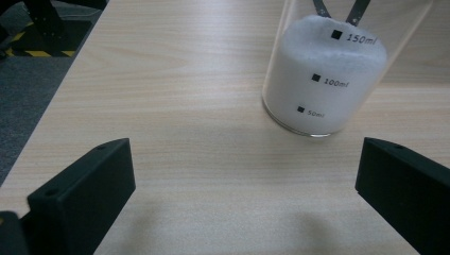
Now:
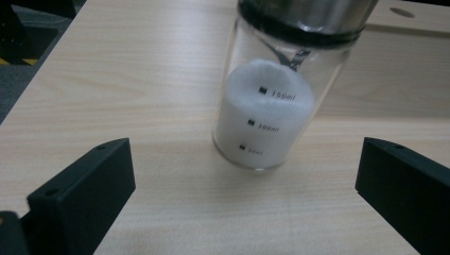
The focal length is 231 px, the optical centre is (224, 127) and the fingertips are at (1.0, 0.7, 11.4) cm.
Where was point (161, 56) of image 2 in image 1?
[201, 26]
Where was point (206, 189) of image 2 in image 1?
[258, 155]
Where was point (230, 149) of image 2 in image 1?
[286, 112]
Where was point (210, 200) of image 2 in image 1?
[262, 166]
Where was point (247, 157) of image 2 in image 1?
[306, 121]
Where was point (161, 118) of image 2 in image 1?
[207, 85]
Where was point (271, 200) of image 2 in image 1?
[325, 168]
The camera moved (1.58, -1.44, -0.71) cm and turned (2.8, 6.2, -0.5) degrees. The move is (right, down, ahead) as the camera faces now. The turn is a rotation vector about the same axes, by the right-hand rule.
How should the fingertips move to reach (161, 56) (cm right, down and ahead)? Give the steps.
Match in image 1: (201, 26)
Lens distortion: small
Without the rotation = (201, 26) rotated by (-2.8, -6.2, 0.5) degrees = (177, 37)
Shift in y = 37 - 56 = -19 px
Pixels from centre = 37 - 127 = -90 px
Depth = (focal length × move down - pixels from centre × move ahead) / shift = (231 × (-1.44) - (-90) × (-0.71)) / (-19) = (-332.64 - 63.9) / (-19) = -396.54 / (-19) = 20.9 cm
Right of the camera = (x - centre x) × depth / focal length = (161 - 224) × 20.9 / 231 = -5.7 cm
Down from the camera = (y - centre y) × depth / focal length = (56 - 127) × 20.9 / 231 = -6.4 cm
Offset = (right, down, depth) - fingertips = (-5.7, -6.4, 20.9) - (1.0, 0.7, 11.4) = (-6.7, -7.1, 9.5) cm
Between the fingers? no
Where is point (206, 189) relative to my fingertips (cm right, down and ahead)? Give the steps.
Match in image 1: (258, 155)
Lens distortion: small
Without the rotation = (258, 155) rotated by (-2.8, -6.2, 0.5) degrees = (233, 166)
Shift in x = 233 - 206 = 27 px
Pixels from centre = 233 - 224 = 9 px
Depth = (focal length × move right - pixels from centre × move ahead) / shift = (231 × 1.58 - 9 × (-0.71)) / 27 = (364.98 - (-6.39)) / 27 = 371.37 / 27 = 13.8 cm
Right of the camera = (x - centre x) × depth / focal length = (206 - 224) × 13.8 / 231 = -1.1 cm
Down from the camera = (y - centre y) × depth / focal length = (189 - 127) × 13.8 / 231 = 3.7 cm
Offset = (right, down, depth) - fingertips = (-1.1, 3.7, 13.8) - (1.0, 0.7, 11.4) = (-2.1, 3.0, 2.4) cm
Between the fingers? no
